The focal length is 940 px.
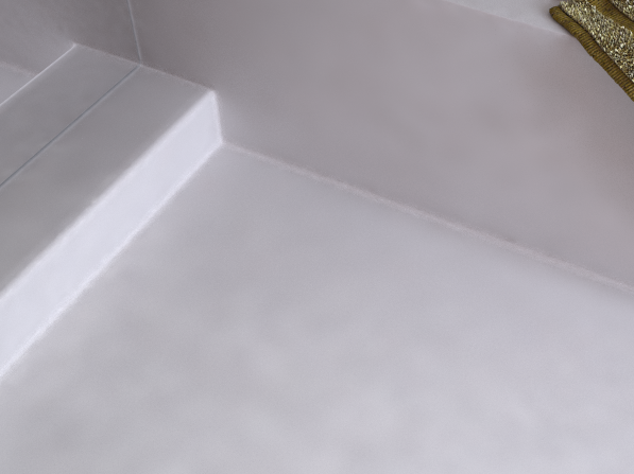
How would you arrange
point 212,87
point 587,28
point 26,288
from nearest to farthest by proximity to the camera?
point 587,28 < point 26,288 < point 212,87

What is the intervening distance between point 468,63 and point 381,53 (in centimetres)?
15

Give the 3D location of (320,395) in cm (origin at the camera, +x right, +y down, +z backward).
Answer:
(1, 24, -144)

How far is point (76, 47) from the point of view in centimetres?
162

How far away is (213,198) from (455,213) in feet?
1.44

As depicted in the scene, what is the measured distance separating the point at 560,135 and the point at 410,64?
26cm

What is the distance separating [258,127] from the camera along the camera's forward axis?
1757 mm

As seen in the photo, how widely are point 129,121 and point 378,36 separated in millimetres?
497

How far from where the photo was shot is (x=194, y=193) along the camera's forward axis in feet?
5.73

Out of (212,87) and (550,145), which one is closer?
(550,145)

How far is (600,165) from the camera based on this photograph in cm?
141

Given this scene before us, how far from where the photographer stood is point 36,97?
1.58 meters

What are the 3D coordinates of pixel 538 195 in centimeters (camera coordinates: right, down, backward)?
(36, -7, -152)

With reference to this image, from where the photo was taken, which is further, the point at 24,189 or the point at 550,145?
the point at 24,189

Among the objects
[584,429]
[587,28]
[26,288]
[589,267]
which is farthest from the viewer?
[589,267]

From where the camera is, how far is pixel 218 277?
160cm

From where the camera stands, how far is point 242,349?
1500mm

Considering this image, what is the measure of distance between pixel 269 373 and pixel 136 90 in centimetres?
61

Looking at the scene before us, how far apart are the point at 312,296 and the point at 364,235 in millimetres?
162

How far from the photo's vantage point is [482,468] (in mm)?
1338

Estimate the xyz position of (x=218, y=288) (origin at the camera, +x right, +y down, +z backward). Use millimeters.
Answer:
(-162, 86, -1587)

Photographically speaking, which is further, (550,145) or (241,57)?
(241,57)

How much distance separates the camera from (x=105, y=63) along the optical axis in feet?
5.60
